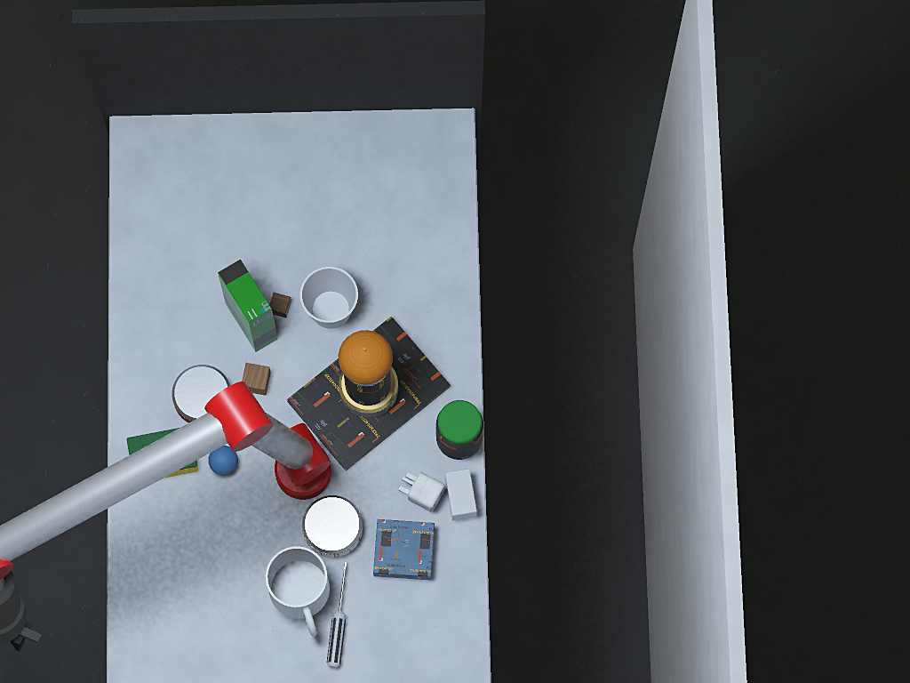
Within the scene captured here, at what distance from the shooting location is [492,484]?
510.4 cm

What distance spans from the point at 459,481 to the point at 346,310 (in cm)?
31.1

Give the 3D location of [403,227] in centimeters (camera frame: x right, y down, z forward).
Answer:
(-7.5, -16.8, 437.8)

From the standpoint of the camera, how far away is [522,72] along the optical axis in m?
5.300

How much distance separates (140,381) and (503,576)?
38.63 inches

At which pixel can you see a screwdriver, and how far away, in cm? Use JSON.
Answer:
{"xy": [337, 632], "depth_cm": 420.2}

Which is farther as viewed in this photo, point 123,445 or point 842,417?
point 842,417

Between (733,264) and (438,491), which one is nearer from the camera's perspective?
(438,491)

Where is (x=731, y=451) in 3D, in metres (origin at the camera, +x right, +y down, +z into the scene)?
(0.349, 0.139, 3.764)

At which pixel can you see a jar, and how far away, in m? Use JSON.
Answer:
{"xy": [459, 429], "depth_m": 4.192}

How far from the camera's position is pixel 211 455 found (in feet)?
13.944

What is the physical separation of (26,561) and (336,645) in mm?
1035

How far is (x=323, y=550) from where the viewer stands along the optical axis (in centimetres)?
421.7

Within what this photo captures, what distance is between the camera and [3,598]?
3895 mm

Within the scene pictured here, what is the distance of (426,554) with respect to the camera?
422.3cm

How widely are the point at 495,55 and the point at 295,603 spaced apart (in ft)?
4.674

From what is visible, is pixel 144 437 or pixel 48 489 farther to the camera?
pixel 48 489

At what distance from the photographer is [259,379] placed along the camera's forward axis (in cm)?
428.1

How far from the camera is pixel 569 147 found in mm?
5264
